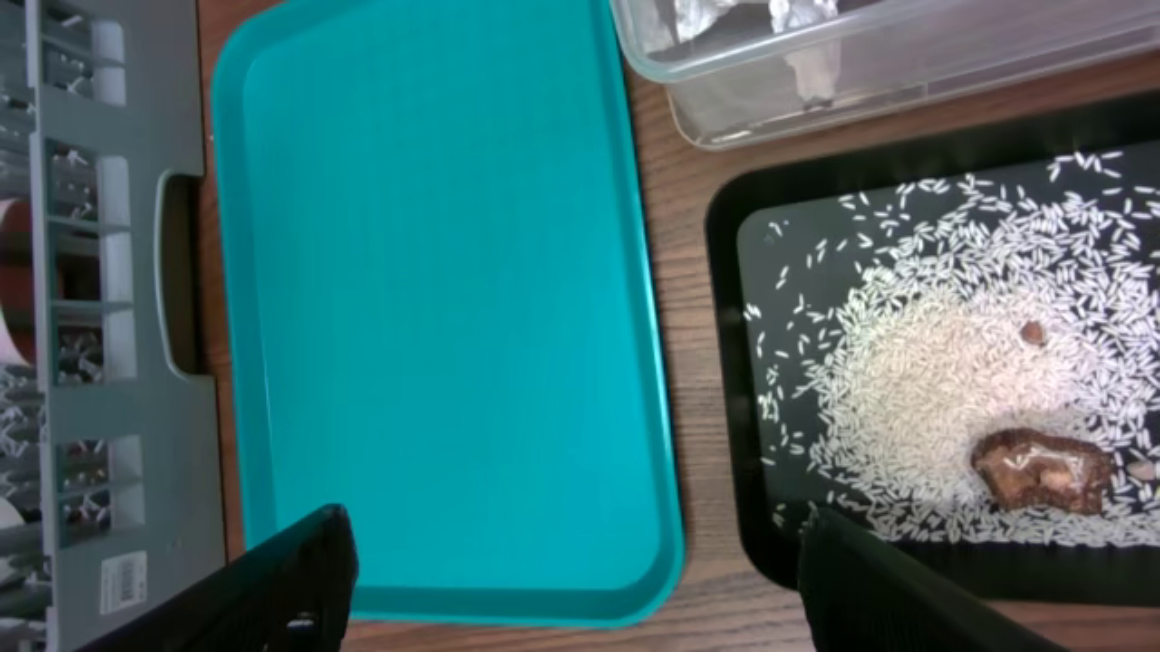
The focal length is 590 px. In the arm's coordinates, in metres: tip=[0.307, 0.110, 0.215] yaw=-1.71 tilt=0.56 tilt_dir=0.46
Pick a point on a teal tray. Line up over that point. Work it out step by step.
Teal tray: pixel (454, 406)
Where the gripper would land: (721, 403)
Error right in the picture ~ -0.160 m
Error up in the picture ~ -0.009 m
Picture right, in the arm's axes = (cos(yaw), sin(yaw)) = (cos(-1.71), sin(-1.71)) = (-0.139, -0.990)
Picture up, in the arm's axes = (-sin(yaw), cos(yaw)) = (0.990, -0.139)
Move = error right * picture right + error up * picture up = -0.160 * (-0.139, -0.990) + (-0.009) * (0.990, -0.139) = (0.013, 0.160) m
Goal = tip + move = (0.307, 0.110) + (0.013, 0.160) = (0.320, 0.270) m
Length of the move = sqrt(0.013**2 + 0.160**2) = 0.161 m
Lined up already (within 0.02 m)? 0.161 >= 0.02, so no
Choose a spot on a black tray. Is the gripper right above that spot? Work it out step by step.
Black tray: pixel (1012, 571)
Where the gripper would land: (721, 403)
Error right in the picture ~ 0.124 m
Error up in the picture ~ -0.068 m
Picture right, in the arm's axes = (cos(yaw), sin(yaw)) = (cos(-1.71), sin(-1.71)) = (-0.139, -0.990)
Picture up, in the arm's axes = (-sin(yaw), cos(yaw)) = (0.990, -0.139)
Move = error right * picture right + error up * picture up = 0.124 * (-0.139, -0.990) + (-0.068) * (0.990, -0.139) = (-0.085, -0.113) m
Goal = tip + move = (0.307, 0.110) + (-0.085, -0.113) = (0.222, -0.003) m
Length of the move = sqrt((-0.085)**2 + (-0.113)**2) = 0.141 m
Lined up (within 0.02 m)? 0.141 >= 0.02, so no
